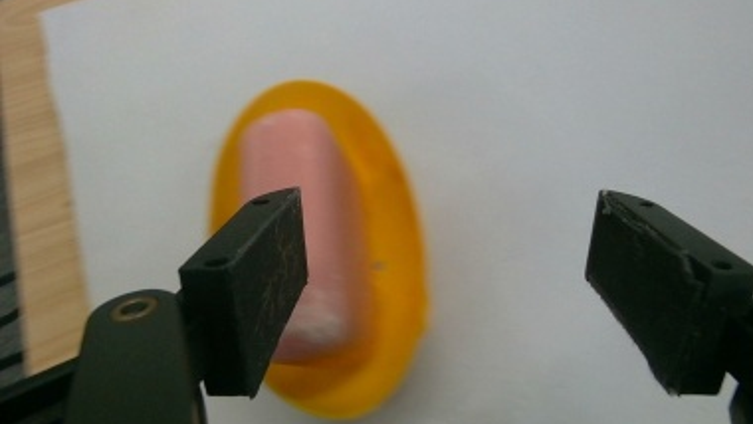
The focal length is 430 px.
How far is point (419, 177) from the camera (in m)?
0.22
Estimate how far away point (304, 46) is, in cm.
25.5
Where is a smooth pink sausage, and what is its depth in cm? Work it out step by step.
Location: (292, 157)
Endpoints: (283, 111), (331, 350)
Size in pixels = √((331 - 283)² + (350 - 111)²) = 244 px
True size ≈ 9.0 cm
Distance = focal length × true size / size in pixels = 430 × 9.0 / 244 = 15.9 cm
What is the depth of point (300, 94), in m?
0.17
